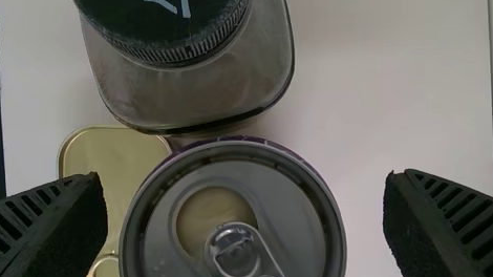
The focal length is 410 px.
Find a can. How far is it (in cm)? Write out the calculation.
Pixel: (233, 241)
Edges: (120, 251), (345, 251)
Apparent size = 345 − 120 = 225 px
True size ≈ 5.5 cm
Depth = focal length × true size ÷ apparent size = 410 × 5.5 ÷ 225 = 10.0 cm
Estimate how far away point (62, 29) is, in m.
0.24
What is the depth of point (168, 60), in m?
0.10
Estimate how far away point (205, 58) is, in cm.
9.9
